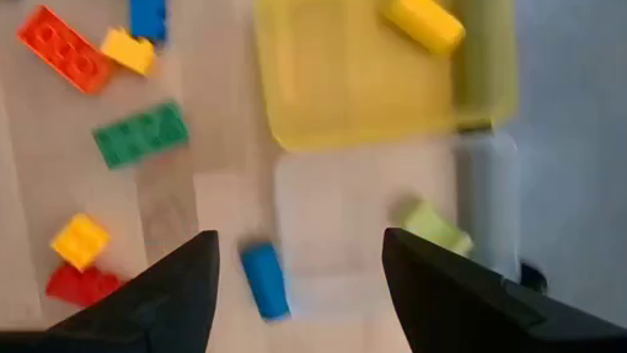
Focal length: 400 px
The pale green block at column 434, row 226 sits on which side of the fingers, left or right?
Right for the pale green block at column 434, row 226.
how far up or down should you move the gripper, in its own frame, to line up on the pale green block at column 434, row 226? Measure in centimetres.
Go 9.8 centimetres down.
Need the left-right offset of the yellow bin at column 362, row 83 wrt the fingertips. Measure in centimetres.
My estimate is 7.5 centimetres right.
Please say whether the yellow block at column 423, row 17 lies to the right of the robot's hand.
Yes.
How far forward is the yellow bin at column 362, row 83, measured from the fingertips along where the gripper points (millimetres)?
259 millimetres or so.
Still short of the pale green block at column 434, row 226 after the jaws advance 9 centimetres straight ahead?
Yes.
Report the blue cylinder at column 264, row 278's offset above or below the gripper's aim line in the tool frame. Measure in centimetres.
It's 13.0 centimetres down.
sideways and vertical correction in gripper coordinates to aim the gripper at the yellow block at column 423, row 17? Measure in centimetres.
Move 11.7 centimetres right and 7.1 centimetres up.
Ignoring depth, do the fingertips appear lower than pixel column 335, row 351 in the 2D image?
No.
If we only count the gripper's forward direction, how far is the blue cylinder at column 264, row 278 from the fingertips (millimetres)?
187 millimetres from the fingertips.
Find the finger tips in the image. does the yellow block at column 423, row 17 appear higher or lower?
In the image, the yellow block at column 423, row 17 appears higher than the finger tips.
